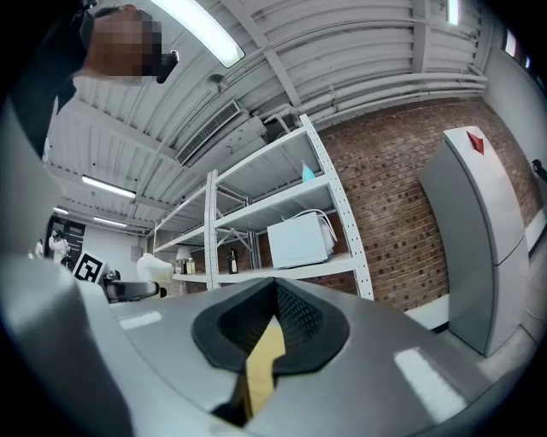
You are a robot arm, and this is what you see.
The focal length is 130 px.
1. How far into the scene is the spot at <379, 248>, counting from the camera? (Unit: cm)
Approximately 90.5 cm.
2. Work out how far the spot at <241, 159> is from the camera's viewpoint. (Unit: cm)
Approximately 173.2 cm.
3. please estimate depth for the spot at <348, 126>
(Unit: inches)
Approximately 49.0 in.
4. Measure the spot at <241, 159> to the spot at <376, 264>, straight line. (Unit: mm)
Approximately 2008 mm.
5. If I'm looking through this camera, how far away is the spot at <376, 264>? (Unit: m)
Approximately 0.886 m.
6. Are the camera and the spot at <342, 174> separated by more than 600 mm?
Yes.
